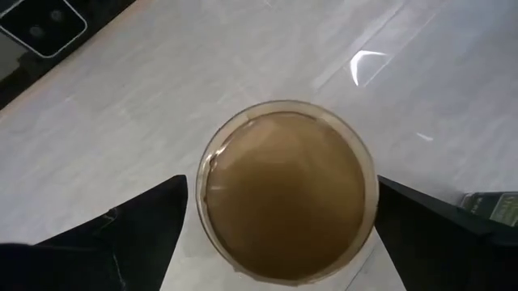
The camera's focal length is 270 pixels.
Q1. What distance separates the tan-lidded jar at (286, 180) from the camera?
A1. 3.4 inches.

